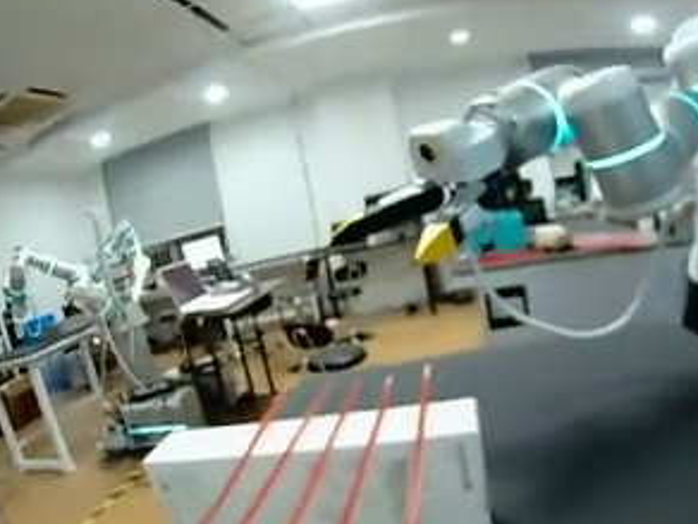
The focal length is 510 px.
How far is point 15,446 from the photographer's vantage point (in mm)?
2694

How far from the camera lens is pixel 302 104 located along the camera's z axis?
523.9cm

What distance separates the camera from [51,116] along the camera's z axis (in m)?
3.852

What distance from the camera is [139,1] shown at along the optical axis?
102.93 inches

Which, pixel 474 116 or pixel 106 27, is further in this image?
pixel 106 27

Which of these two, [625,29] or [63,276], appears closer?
[63,276]

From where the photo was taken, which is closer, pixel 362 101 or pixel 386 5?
pixel 386 5

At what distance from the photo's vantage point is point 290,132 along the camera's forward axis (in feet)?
17.396

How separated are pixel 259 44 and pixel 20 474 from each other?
3.599m

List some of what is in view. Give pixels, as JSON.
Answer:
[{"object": "tape", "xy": [414, 486]}]

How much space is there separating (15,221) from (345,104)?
12.197ft

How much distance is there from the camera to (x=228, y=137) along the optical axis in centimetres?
545.5

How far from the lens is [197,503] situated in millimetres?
375

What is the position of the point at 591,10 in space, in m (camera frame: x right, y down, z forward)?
(1.989, -2.268, 3.656)

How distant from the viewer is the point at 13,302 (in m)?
2.494

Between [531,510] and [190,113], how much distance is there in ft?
17.212

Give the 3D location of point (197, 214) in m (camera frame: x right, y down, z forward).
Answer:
(-1.739, -0.575, 5.627)

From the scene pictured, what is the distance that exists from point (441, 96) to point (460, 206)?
185.27 inches
